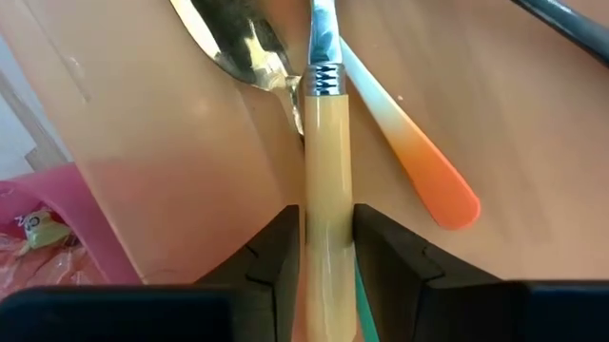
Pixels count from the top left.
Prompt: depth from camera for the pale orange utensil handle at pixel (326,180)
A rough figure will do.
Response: About 4 inches

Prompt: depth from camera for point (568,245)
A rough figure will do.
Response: About 4 inches

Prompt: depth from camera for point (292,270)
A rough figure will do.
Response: About 3 inches

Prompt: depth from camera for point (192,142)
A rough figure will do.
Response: About 5 inches

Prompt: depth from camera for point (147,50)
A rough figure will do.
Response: About 5 inches

